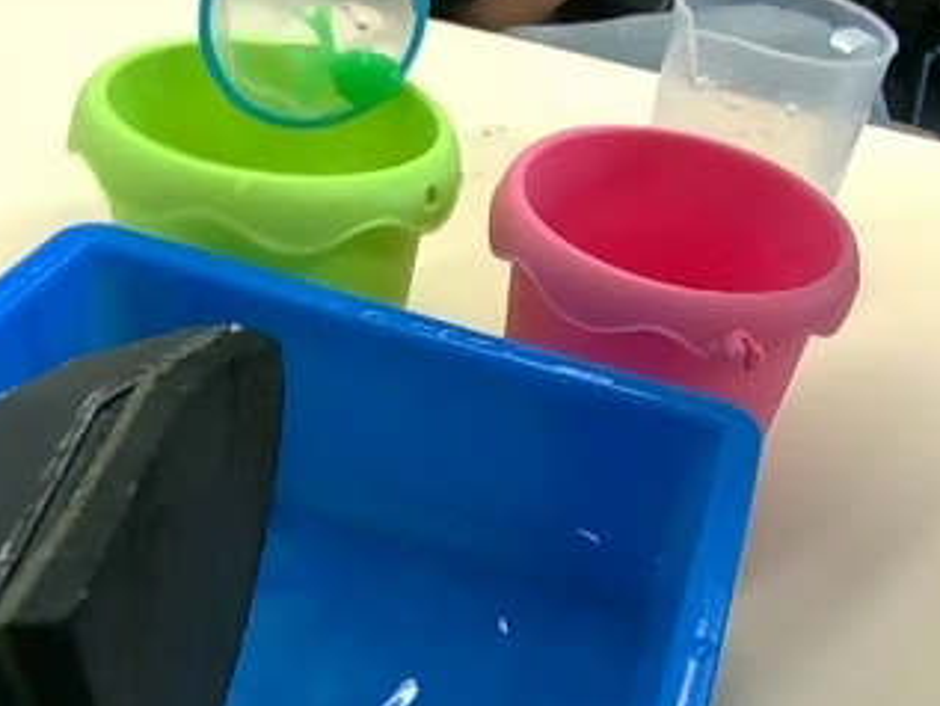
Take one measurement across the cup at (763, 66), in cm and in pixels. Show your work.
Actual size ≈ 8.5 cm
Edges: (671, 29), (869, 109)
Size in pixels = √((869 - 671)² + (109 - 29)²) = 214 px
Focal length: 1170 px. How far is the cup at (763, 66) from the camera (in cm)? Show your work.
Depth = focal length × actual size / size in pixels = 1170 × 8.5 / 214 = 46.5 cm
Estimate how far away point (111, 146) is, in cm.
32.8
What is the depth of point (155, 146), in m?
0.326
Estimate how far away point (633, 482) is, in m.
0.304
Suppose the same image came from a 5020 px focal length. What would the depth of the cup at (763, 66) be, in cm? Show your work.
Depth = focal length × actual size / size in pixels = 5020 × 8.5 / 214 = 199.4 cm
